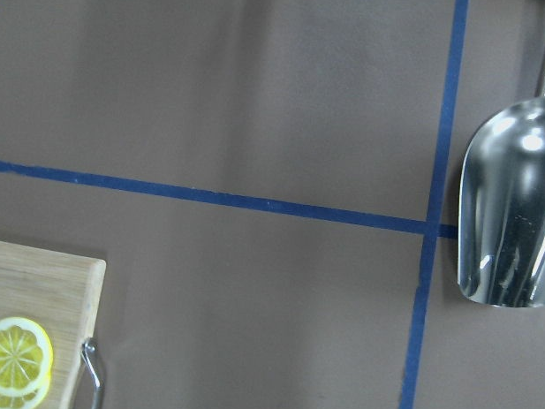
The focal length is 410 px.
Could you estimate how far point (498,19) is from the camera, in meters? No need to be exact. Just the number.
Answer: 0.31
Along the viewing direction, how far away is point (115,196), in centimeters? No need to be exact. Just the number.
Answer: 33
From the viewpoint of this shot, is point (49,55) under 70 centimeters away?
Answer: yes
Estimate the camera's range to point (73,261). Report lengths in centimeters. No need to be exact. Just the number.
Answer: 32
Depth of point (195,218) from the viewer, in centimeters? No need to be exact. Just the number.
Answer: 33
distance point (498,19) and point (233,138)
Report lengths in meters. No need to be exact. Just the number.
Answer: 0.23
